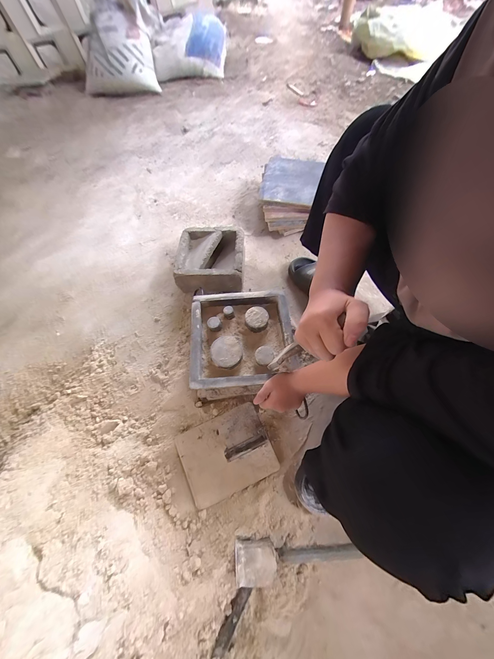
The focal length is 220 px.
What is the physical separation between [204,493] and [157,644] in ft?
0.671

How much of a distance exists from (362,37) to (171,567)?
9.309 feet

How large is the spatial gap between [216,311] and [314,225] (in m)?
0.319

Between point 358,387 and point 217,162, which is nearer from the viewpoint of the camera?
point 358,387

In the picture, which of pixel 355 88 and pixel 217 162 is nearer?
pixel 217 162

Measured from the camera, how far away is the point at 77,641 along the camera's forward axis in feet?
1.047

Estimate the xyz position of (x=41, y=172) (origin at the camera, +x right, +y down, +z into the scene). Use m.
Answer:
(-0.871, -0.665, 0.948)

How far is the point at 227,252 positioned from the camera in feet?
2.396

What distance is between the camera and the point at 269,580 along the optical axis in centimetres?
40.8

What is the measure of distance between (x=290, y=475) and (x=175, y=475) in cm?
26.9

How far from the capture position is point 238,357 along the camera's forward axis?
20.15 inches

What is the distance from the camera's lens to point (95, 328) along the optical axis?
0.667 metres

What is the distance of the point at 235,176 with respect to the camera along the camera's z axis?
3.293 ft

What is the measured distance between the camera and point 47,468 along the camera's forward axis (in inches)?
18.29

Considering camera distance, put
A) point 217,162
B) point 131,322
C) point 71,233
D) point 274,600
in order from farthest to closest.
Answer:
point 217,162
point 71,233
point 131,322
point 274,600

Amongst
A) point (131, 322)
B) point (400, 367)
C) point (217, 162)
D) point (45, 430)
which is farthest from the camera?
point (217, 162)

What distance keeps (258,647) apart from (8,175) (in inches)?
67.78

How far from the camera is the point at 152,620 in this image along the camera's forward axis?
1.213 ft

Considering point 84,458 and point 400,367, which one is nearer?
point 400,367

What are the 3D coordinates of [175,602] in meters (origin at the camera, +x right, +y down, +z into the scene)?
(-0.126, 0.483, 0.395)

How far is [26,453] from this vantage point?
0.461 metres

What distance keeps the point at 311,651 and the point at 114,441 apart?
0.558 m

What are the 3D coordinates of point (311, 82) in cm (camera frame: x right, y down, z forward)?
(42.7, -163.9, 148.8)
